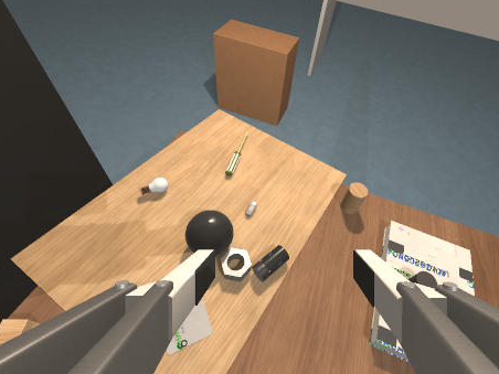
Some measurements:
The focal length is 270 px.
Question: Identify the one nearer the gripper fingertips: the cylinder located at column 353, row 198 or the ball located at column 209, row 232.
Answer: The ball

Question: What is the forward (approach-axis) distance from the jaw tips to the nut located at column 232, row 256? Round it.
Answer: 23 centimetres

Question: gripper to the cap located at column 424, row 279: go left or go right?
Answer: Right

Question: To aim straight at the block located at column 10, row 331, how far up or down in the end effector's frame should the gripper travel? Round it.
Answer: 12 centimetres down

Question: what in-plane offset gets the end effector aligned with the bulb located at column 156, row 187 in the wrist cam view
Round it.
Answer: 21 centimetres to the left and 3 centimetres up

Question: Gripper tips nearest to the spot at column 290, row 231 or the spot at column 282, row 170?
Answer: The spot at column 290, row 231

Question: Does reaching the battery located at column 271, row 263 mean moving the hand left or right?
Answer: Left

